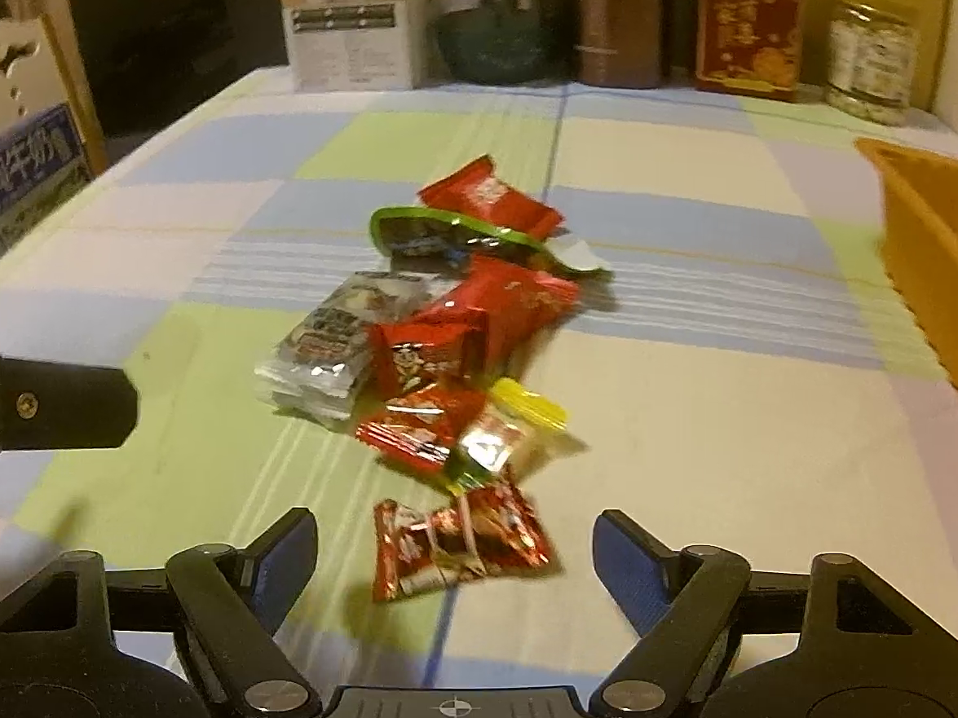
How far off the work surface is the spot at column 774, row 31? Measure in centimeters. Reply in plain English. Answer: It's 7.8 centimeters up.
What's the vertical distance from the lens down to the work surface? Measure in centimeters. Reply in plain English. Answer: It's 16.2 centimeters up.
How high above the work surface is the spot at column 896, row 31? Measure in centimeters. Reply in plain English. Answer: Its height is 10.9 centimeters.
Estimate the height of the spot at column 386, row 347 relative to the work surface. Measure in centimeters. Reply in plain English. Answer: Its height is 1.9 centimeters.
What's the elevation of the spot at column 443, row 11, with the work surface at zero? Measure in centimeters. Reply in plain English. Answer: It's 7.4 centimeters up.
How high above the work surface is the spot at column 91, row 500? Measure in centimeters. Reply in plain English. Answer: It's 0.0 centimeters up.
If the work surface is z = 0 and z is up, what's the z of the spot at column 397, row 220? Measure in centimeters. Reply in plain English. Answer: It's 2.7 centimeters up.
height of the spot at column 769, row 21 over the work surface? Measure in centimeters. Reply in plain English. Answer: Its height is 8.7 centimeters.
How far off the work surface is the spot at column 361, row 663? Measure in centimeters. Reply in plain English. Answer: Its height is 0.0 centimeters.
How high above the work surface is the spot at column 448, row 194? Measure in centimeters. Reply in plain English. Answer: Its height is 1.8 centimeters.
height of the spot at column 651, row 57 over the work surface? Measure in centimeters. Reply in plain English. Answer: It's 3.4 centimeters up.
